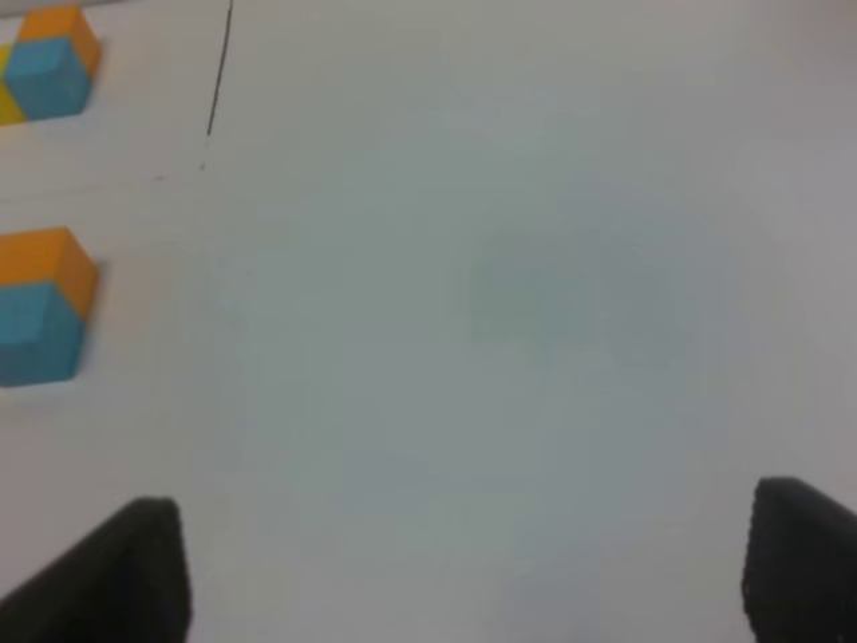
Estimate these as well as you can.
the blue cube seen at (34,334) forward offset from the fingertips along the approach axis (inches) = 11
the blue cube seen at (34,334) left-right relation to gripper = left
